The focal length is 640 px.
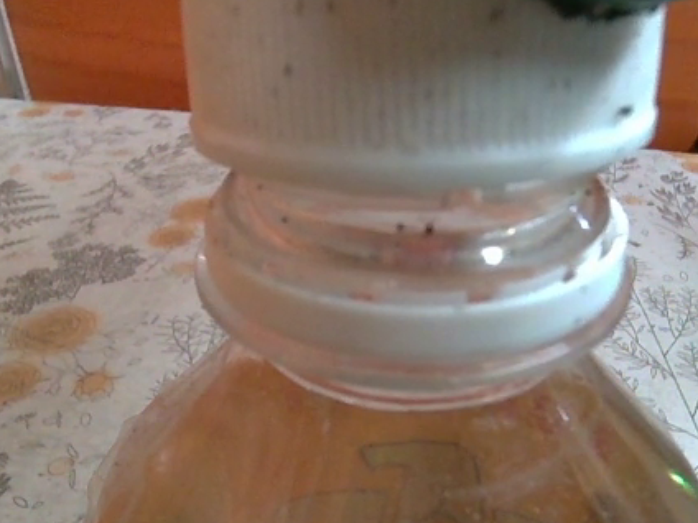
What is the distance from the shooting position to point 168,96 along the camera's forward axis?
693mm

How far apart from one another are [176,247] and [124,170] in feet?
0.480

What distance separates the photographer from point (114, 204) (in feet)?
1.502

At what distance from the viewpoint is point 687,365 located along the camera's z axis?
292 millimetres

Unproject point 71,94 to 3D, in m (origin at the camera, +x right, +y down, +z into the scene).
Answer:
(-0.301, -0.182, 0.727)

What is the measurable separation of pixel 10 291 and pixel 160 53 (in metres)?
0.388

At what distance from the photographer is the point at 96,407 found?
0.278 metres

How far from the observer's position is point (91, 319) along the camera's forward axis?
337mm

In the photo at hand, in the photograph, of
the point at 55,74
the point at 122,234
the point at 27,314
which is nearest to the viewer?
the point at 27,314

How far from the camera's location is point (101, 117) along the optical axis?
62.9cm

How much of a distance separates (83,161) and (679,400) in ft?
1.520

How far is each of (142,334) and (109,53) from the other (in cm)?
46.8

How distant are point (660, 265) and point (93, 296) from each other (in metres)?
0.326

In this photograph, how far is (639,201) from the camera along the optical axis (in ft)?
1.493

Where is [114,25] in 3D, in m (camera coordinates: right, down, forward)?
(-0.237, -0.239, 0.676)

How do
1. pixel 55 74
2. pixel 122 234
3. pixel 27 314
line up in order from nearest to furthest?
1. pixel 27 314
2. pixel 122 234
3. pixel 55 74

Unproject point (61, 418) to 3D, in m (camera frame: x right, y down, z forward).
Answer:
(-0.119, 0.066, 0.272)

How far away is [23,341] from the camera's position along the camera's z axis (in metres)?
0.321

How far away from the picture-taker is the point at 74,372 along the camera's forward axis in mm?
299

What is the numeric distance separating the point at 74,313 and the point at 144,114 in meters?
0.346

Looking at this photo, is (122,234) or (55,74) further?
(55,74)

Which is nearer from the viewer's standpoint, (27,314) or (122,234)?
(27,314)
